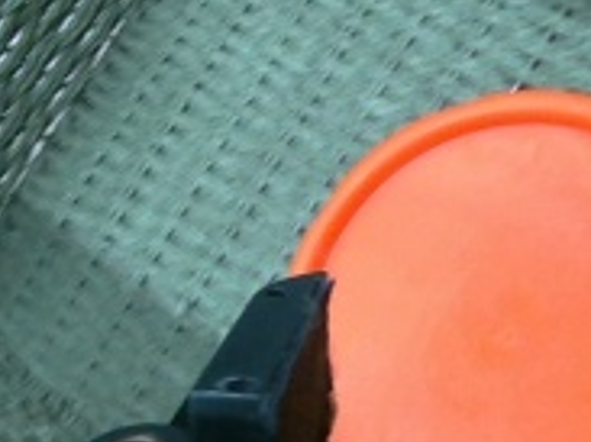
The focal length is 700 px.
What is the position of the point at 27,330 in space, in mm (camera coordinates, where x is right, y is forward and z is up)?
(-110, 314, -47)

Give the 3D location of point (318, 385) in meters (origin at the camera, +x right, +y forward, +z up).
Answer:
(0.003, 0.090, -0.021)

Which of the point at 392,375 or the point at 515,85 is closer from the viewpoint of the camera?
the point at 392,375

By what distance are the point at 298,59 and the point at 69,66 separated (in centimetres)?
10.6

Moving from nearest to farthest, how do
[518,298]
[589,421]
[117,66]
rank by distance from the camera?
[589,421] → [518,298] → [117,66]

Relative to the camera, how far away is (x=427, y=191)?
22.3cm

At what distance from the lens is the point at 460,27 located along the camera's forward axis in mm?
256

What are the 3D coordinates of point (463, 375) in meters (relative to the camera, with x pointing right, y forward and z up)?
(0.050, 0.201, -0.046)

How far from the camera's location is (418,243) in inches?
8.64

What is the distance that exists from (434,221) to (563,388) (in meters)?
0.066

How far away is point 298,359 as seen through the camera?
81 mm

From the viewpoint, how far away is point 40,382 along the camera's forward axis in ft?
0.986

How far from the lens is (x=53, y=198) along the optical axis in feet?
1.086

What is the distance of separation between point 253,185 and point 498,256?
4.28 inches

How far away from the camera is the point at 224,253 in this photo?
277 millimetres

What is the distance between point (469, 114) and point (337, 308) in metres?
0.075

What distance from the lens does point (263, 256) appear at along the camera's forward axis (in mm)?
268

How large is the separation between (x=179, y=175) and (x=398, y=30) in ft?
0.348

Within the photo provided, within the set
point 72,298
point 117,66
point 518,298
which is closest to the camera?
point 518,298

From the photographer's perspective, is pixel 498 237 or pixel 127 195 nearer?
pixel 498 237

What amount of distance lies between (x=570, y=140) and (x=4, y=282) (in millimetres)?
248

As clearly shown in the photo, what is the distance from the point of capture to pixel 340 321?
0.728 feet

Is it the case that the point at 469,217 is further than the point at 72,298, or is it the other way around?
the point at 72,298
